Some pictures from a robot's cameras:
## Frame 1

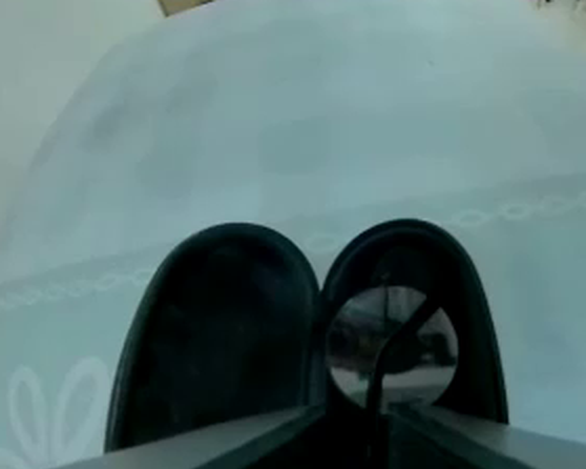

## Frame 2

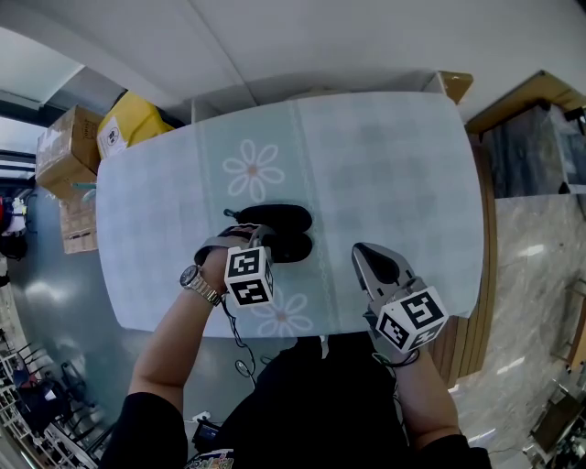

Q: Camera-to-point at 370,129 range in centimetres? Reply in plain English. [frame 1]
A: The range from the camera to the point at 370,129 is 20.5 centimeters.
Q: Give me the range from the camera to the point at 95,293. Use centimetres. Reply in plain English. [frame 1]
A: In camera coordinates, the point at 95,293 has a depth of 19.3 centimeters.
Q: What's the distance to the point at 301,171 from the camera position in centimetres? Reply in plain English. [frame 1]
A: The scene depth at the point at 301,171 is 19.9 centimeters.
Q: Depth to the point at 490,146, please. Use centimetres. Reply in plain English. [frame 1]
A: From where the picture was taken, the point at 490,146 is about 17.4 centimeters away.
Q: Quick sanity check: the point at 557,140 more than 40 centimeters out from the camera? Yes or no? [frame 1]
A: no
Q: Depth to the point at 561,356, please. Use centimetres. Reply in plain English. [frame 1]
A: The estimated depth of the point at 561,356 from the camera is 10.5 centimeters.
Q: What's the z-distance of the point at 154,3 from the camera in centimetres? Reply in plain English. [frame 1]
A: From the lens, the point at 154,3 is about 95.7 centimeters away.
